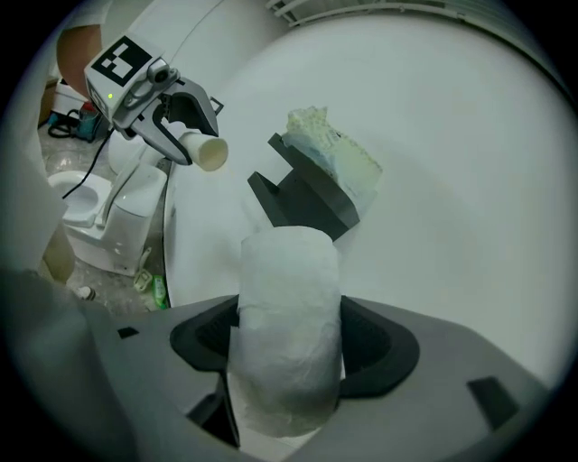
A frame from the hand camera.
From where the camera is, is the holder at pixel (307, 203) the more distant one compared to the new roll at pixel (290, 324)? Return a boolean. True
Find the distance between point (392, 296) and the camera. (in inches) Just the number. 6.0
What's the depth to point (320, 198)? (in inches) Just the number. 9.2
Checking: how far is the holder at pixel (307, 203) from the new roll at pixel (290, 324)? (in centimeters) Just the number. 20.9
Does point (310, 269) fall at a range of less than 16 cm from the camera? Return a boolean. True
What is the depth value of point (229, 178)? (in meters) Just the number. 0.410
